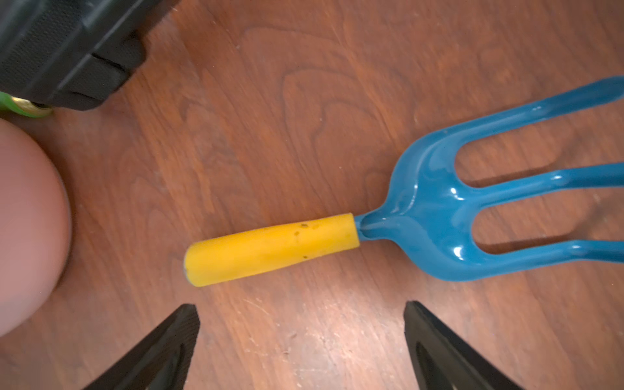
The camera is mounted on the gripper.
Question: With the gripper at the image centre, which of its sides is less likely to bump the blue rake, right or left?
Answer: Left

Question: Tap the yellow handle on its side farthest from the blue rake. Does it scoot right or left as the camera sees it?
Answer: Right

